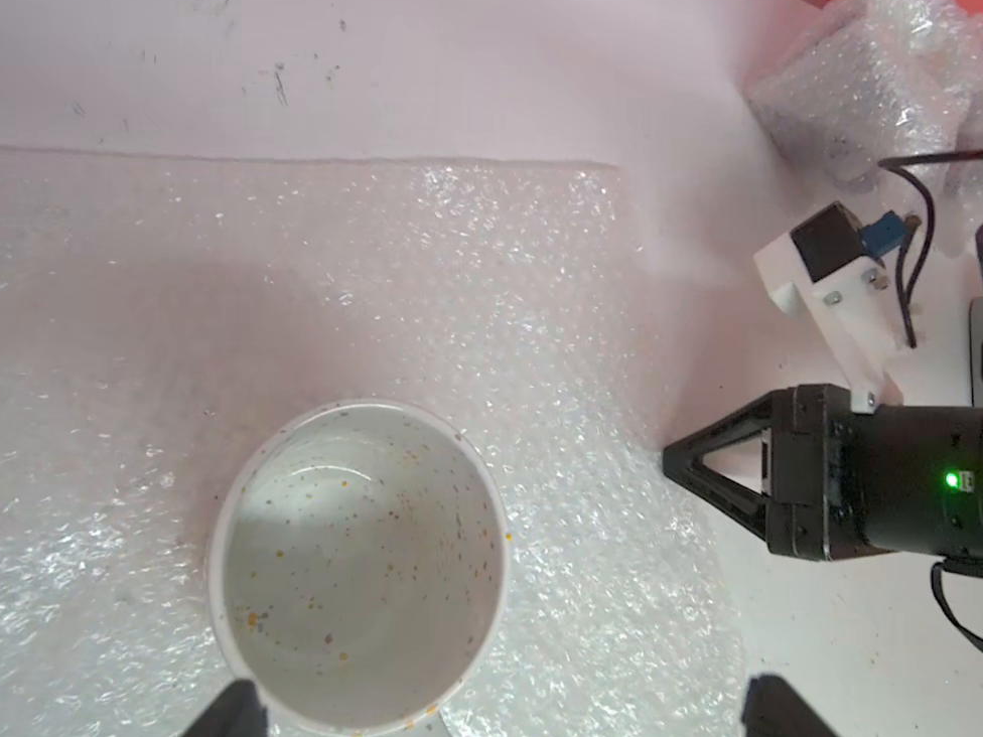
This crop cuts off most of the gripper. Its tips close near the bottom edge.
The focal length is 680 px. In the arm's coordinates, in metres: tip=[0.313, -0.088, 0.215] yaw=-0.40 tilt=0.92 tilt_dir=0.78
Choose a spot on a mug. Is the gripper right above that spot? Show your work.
Mug: at (361, 571)
Where the gripper would land: (276, 649)
Gap right in the picture ≈ 0.031 m
Gap up in the picture ≈ 0.027 m
Picture right, in the arm's axes = (cos(yaw), sin(yaw)) = (cos(-0.40), sin(-0.40)) = (0.921, -0.389)
Picture up, in the arm's axes = (-sin(yaw), cos(yaw)) = (0.389, 0.921)
Move = gap right × picture right + gap up × picture up = 0.031 × (0.921, -0.389) + 0.027 × (0.389, 0.921) = (0.039, 0.013) m
Goal = tip + move = (0.313, -0.088) + (0.039, 0.013) = (0.352, -0.075) m
Distance to move = √(0.039² + 0.013²) = 0.041 m
Lined up (within 0.02 m)? 0.041 ≥ 0.02, so no
